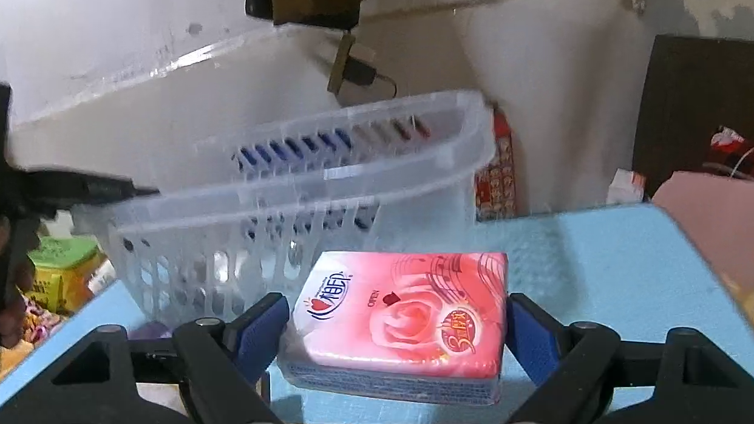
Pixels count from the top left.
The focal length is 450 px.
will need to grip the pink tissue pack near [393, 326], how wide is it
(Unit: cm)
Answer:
6.0
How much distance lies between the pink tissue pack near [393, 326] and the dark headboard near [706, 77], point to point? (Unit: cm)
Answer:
106.2
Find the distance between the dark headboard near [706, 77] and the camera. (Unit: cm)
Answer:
84.2
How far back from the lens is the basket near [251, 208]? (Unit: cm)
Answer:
20.3
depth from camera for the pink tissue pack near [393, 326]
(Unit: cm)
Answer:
11.8
